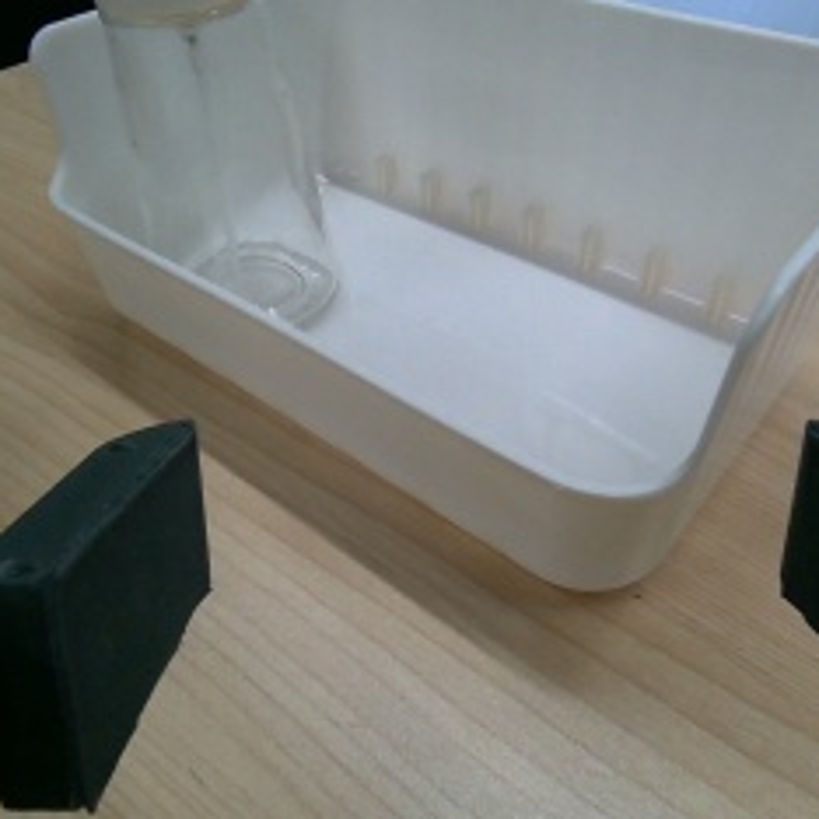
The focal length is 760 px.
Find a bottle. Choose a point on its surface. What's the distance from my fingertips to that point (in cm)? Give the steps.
Where the fingertips would meet: pixel (489, 463), depth ≈ 11.2 cm
Bottle: pixel (225, 176), depth ≈ 22.8 cm
Ahead = object depth - fingertip depth = 22.8 - 11.2 = 11.6 cm
Right of the fingertips ≈ -7.0 cm
Down from the fingertips ≈ -7.9 cm
Distance = sqrt(ahead^2 + right^2 + down^2) = sqrt(11.6^2 + (-7.0)^2 + (-7.9)^2) = 15.7 cm
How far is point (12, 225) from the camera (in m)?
0.330
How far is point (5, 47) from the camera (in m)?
1.076
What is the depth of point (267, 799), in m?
0.158
